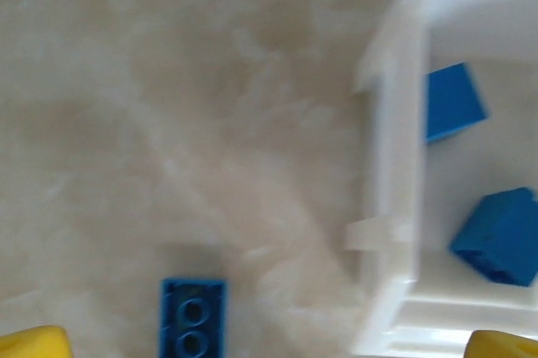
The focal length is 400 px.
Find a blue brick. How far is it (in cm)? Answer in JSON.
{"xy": [191, 328], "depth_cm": 19.8}
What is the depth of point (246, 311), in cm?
21.7
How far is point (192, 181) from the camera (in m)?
0.224
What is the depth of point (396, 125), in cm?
15.3
